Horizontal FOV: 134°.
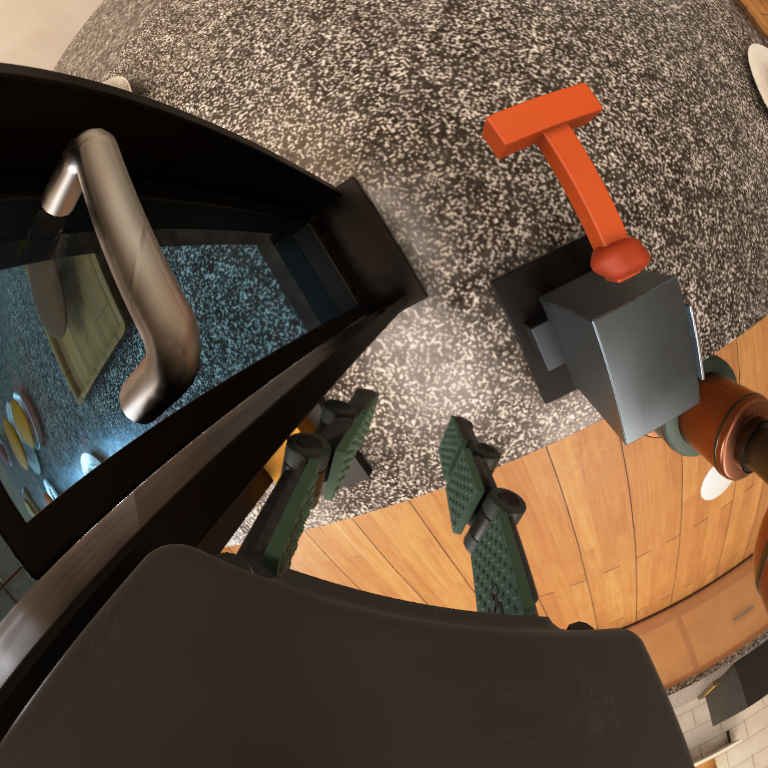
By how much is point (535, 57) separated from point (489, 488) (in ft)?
1.82

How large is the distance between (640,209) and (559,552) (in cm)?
203.7

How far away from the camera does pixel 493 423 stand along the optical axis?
18.94 inches

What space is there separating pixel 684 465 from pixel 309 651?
7.380ft

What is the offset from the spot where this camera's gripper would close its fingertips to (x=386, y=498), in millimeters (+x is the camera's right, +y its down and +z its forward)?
(-7, 179, 403)

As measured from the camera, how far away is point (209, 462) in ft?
0.23

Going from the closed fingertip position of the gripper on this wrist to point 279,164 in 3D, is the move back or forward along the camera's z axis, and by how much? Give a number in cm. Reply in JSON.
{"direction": "forward", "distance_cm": 5.3}

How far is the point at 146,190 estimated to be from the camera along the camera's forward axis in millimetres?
131

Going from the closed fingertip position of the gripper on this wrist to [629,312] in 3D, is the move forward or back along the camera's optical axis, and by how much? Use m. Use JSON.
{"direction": "forward", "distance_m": 0.024}

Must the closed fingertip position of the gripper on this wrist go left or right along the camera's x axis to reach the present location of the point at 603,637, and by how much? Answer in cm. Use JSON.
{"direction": "right", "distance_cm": 2.8}

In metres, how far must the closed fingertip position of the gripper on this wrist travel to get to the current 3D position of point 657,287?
0.22

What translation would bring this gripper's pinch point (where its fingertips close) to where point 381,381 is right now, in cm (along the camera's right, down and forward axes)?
(-1.5, -3.1, 32.3)

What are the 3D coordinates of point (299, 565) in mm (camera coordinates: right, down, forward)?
(-632, 1358, 2153)

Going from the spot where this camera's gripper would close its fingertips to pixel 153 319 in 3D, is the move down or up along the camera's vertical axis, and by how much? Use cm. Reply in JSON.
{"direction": "up", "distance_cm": 4.5}

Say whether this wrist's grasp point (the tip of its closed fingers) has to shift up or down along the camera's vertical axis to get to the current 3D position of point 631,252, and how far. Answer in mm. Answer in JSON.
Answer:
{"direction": "up", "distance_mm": 117}

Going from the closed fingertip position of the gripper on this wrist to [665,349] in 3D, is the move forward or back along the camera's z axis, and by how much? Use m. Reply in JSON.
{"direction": "forward", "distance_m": 0.025}

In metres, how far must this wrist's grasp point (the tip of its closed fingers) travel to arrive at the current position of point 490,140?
0.21

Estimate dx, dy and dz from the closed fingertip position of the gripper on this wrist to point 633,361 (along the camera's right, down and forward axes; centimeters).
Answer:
(18.1, -4.5, 3.6)

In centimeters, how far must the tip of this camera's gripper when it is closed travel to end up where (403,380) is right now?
31.8

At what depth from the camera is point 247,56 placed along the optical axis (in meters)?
0.32
